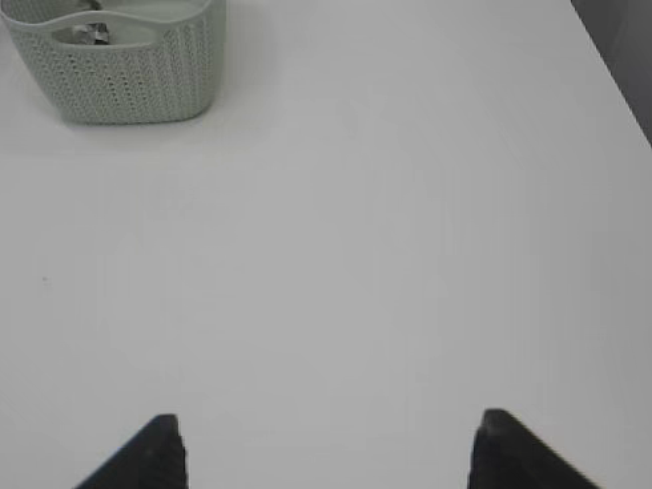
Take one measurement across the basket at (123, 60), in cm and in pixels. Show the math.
True span ≈ 13.9 cm
Opposite edges: (24, 63), (222, 63)
Span in pixels = 222 − 24 = 198 px
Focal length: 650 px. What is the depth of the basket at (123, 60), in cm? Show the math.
Distance = focal length × true span / span in pixels = 650 × 13.9 / 198 = 45.6 cm
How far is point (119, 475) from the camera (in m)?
0.092
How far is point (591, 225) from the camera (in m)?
0.460
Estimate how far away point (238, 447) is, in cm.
35.3
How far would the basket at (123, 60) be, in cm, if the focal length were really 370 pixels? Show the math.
Distance = focal length × true span / span in pixels = 370 × 13.9 / 198 = 26.0 cm
